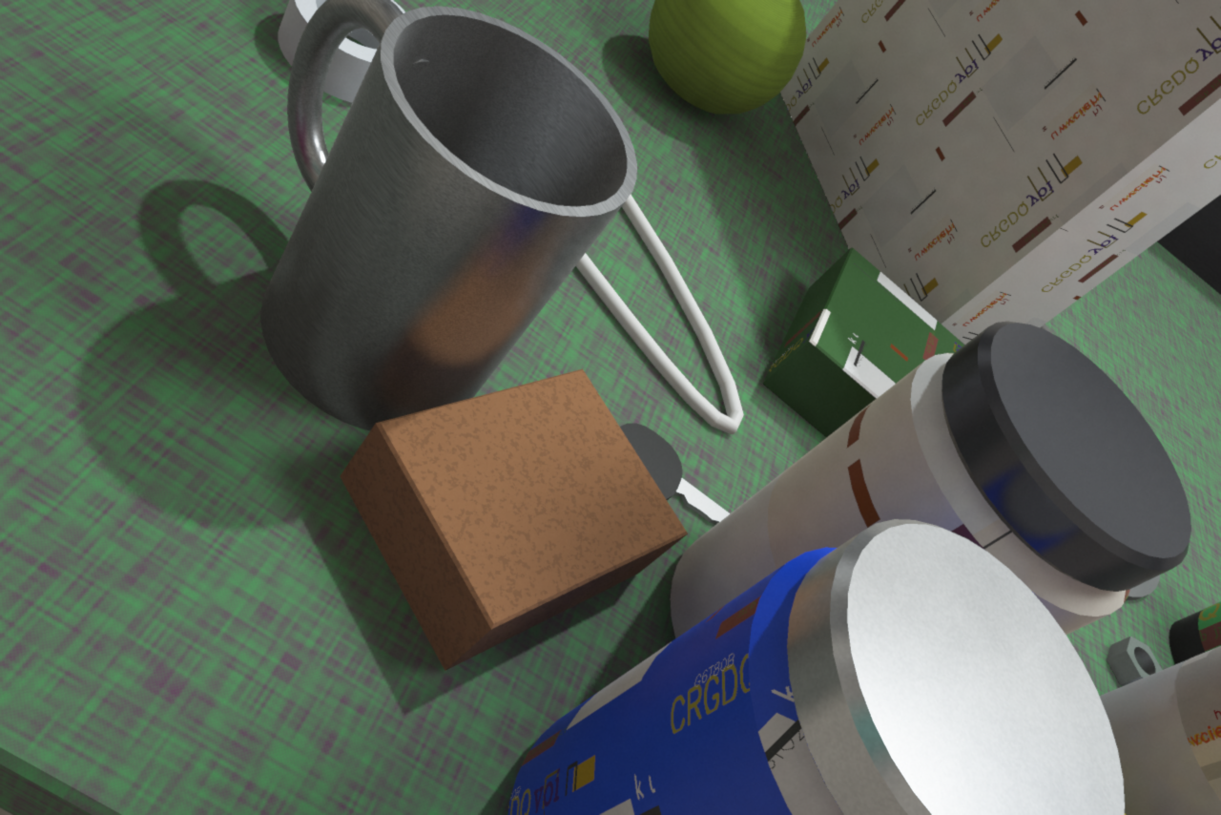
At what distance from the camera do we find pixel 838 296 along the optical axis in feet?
1.325

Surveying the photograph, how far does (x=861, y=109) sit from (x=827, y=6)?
226mm

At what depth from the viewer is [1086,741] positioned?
176mm

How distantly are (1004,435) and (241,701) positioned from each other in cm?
17.8

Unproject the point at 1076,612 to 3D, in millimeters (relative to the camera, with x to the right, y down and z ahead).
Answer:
(105, 46, 220)

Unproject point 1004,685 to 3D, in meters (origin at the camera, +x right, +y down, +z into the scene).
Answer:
(0.070, 0.049, 0.173)

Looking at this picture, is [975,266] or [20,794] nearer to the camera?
[20,794]

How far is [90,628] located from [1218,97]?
39.5 cm

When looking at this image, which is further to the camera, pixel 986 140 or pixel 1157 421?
pixel 1157 421

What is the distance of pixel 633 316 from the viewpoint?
364 mm

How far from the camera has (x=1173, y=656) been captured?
445 mm

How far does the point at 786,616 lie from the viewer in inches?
6.95

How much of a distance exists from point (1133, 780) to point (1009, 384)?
0.216 metres

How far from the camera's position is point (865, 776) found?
0.492 feet

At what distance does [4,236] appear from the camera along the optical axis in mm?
252

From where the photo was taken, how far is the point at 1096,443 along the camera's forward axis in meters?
0.227

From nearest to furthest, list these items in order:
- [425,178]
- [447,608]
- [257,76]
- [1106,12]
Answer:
[425,178] < [447,608] < [257,76] < [1106,12]
